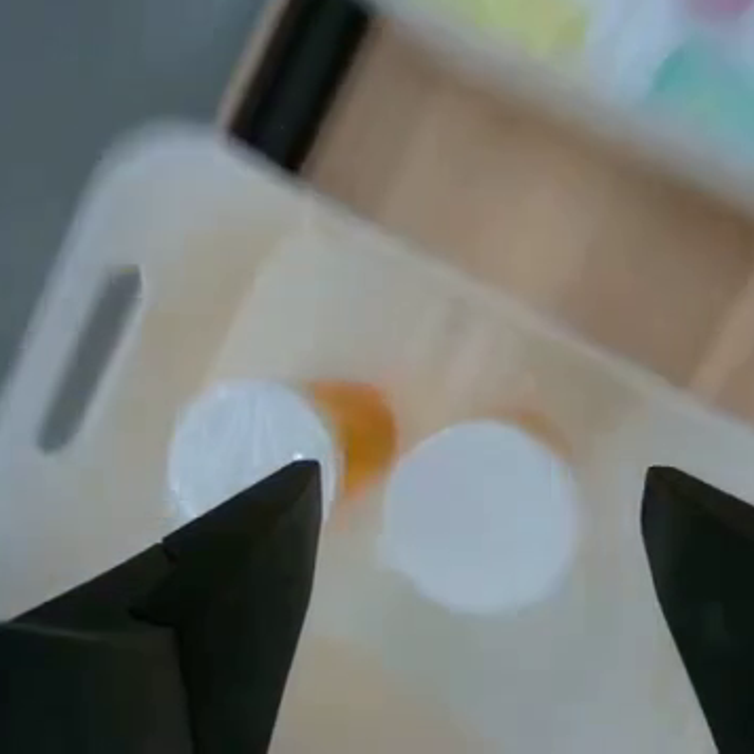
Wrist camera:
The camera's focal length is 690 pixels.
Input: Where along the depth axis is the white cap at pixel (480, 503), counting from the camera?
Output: Close to 135 millimetres.
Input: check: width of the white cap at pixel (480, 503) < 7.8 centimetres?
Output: Yes
